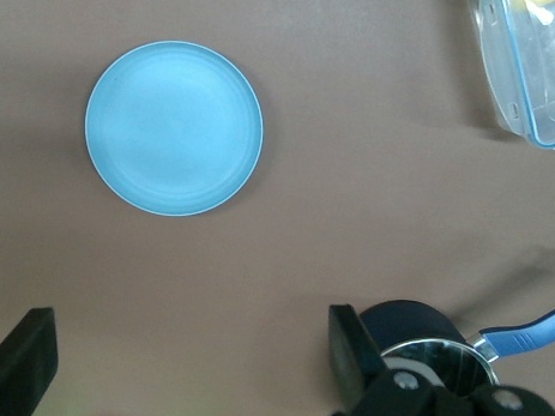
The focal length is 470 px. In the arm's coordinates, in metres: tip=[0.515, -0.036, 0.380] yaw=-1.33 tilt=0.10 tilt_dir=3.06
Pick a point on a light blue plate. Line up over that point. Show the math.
Light blue plate: at (175, 132)
Spot straight below the gripper: (221, 126)
Error right in the image ≈ -0.054 m
Error up in the image ≈ -0.006 m
Image right, in the arm's axes = (cos(yaw), sin(yaw)) = (cos(-1.33), sin(-1.33)) = (0.238, -0.971)
Image up, in the arm's axes = (-sin(yaw), cos(yaw)) = (0.971, 0.238)
Move = error right × image right + error up × image up = -0.054 × (0.238, -0.971) + (-0.006) × (0.971, 0.238) = (-0.019, 0.051) m
Goal = tip + move = (0.515, -0.036) + (-0.019, 0.051) = (0.496, 0.015) m
Distance to move = √((-0.019)² + 0.051²) = 0.054 m
Lined up before the move (within 0.02 m)? 0.054 ≥ 0.02, so no
